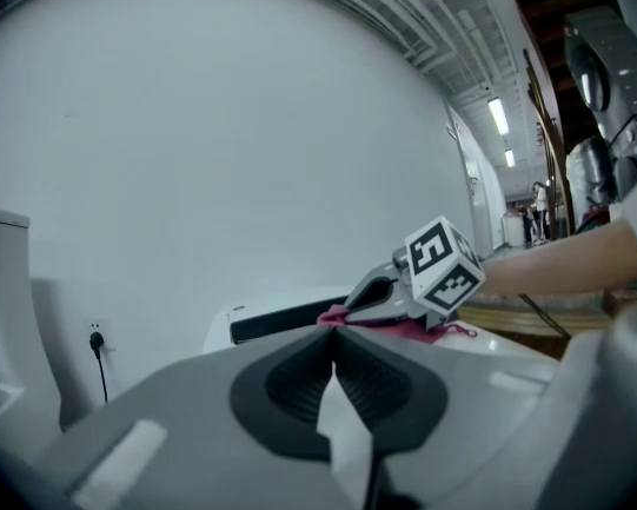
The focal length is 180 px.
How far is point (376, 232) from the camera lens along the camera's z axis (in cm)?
71.5

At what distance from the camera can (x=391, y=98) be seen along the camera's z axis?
85.4 centimetres

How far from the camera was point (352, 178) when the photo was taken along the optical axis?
656mm

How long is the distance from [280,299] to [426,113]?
185.5 cm

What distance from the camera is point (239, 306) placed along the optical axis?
326mm

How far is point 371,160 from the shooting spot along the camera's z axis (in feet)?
2.349

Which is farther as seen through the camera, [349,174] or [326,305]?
[349,174]

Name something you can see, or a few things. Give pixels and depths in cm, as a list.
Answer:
- cloth [337, 317]: 26.3 cm

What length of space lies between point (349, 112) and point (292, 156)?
0.420 metres

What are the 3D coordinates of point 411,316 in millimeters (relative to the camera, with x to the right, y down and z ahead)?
(107, 74, 189)

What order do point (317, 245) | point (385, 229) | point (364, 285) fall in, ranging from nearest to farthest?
1. point (364, 285)
2. point (317, 245)
3. point (385, 229)

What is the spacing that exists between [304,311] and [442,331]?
0.723ft

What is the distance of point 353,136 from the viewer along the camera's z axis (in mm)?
667

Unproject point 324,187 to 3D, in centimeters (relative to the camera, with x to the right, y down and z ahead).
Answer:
(1.9, -23.4, 59.0)

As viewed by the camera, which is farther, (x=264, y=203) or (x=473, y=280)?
(x=264, y=203)

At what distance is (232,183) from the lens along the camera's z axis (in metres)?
0.444

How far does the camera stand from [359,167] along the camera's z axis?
0.677 m

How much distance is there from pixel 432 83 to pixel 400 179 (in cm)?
217.8
